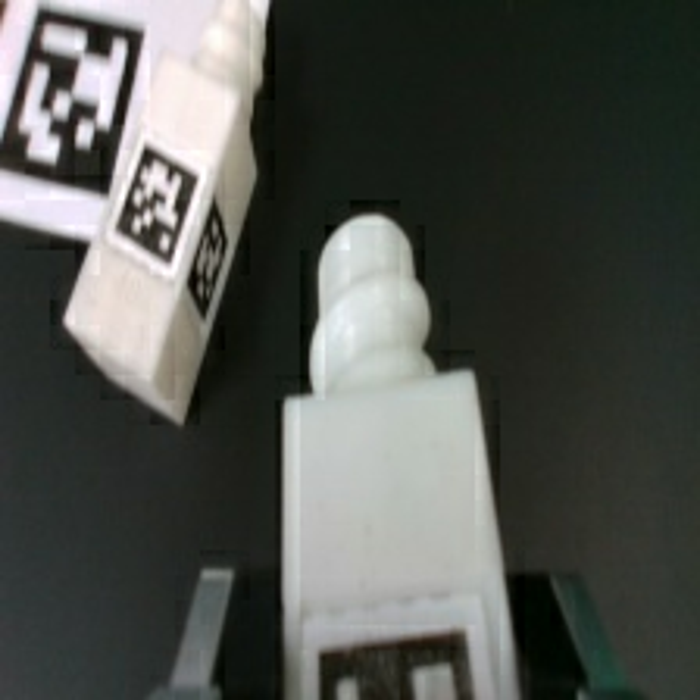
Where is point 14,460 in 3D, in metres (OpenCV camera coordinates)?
(-0.117, 0.023, 0.170)

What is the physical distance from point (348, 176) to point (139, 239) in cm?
8.2

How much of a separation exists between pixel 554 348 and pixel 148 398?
0.146 meters

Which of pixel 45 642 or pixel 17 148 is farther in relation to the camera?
pixel 17 148

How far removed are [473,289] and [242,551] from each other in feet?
0.330

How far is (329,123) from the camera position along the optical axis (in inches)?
8.21

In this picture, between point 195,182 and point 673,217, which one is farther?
point 673,217

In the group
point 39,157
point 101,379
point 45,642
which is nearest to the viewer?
point 45,642

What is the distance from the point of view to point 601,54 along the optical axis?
22.0cm

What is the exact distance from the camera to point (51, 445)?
172 mm

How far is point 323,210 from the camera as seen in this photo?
198mm

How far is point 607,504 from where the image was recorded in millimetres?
171

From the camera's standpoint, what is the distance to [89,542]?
16.4 centimetres

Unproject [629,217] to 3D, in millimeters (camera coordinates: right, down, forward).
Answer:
(110, -29, 199)

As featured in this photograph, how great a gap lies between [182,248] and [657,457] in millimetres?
168

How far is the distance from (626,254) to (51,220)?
225 mm

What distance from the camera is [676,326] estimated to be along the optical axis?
7.39 inches

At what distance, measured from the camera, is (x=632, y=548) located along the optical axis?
0.549 ft

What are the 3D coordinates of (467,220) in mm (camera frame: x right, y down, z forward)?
(45, -28, 197)

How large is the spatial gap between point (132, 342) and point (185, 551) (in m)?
0.043

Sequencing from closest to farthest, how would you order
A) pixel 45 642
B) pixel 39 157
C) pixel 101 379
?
pixel 45 642
pixel 101 379
pixel 39 157

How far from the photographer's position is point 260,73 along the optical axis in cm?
18.9

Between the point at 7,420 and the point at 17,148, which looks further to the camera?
the point at 17,148
